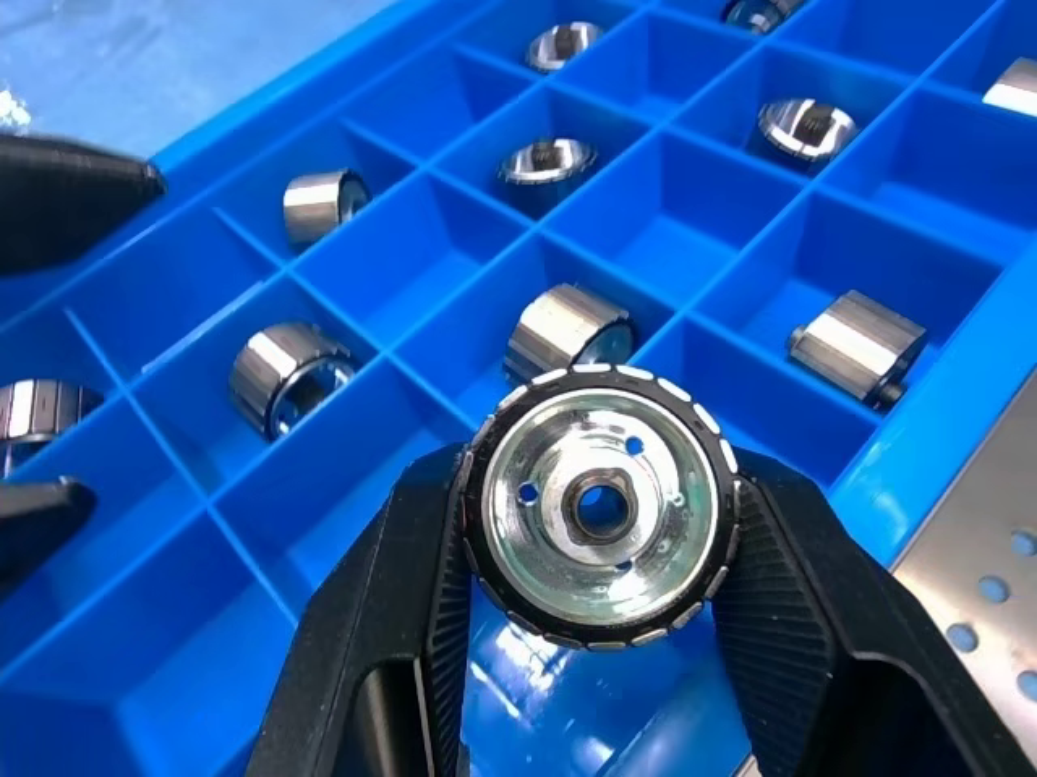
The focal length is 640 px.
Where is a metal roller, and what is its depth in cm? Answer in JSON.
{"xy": [567, 327], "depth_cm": 16.6}
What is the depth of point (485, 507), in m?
0.084
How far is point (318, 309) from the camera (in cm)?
18.5
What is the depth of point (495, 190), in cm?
22.5
